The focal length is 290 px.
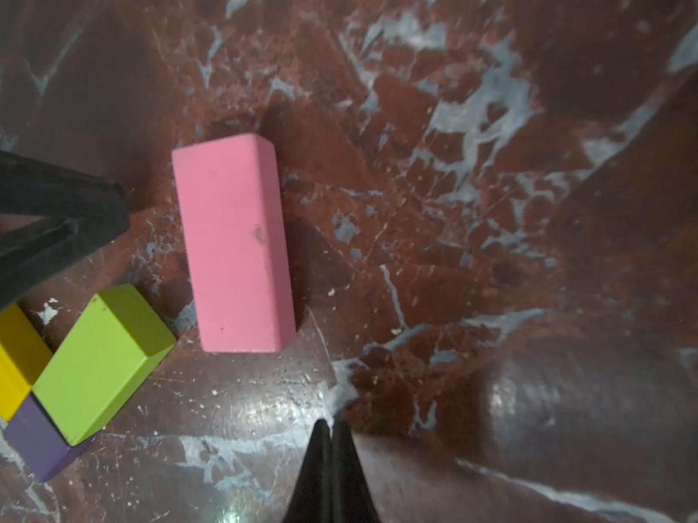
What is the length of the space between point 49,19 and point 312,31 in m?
0.107

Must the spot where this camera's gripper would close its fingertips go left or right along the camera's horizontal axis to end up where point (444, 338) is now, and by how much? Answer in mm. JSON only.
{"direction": "right", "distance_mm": 35}

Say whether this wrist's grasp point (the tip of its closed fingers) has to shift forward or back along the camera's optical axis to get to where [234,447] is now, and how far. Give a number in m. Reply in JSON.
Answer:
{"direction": "forward", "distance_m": 0.020}

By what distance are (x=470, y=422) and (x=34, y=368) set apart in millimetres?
178

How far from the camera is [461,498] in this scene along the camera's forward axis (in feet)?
0.325

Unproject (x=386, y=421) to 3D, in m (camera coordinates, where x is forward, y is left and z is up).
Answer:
(0.101, -0.012, -0.051)

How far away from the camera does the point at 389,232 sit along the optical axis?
92 mm

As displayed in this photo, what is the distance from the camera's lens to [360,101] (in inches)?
3.49

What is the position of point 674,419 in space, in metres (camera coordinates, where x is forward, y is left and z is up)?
(0.085, -0.086, -0.039)

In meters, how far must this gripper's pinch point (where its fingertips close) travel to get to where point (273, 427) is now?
0.029

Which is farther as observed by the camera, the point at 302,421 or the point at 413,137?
the point at 302,421

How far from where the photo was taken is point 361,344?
0.324 ft

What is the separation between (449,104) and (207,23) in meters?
0.082

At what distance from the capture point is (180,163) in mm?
86

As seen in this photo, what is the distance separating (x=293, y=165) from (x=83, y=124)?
0.090 metres

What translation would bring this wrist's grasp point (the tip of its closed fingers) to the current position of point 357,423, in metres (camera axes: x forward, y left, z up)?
(0.008, -0.009, -0.002)

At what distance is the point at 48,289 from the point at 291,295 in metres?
0.120

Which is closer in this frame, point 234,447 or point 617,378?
point 617,378

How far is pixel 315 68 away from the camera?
9.0 cm

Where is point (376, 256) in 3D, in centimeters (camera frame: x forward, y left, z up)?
(9.4, -0.8, 0.1)

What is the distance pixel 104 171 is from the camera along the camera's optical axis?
4.31 inches

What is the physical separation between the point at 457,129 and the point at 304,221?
0.052 metres

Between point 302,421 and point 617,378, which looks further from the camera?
point 302,421

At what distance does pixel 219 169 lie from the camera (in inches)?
3.32

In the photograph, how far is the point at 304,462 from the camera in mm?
74
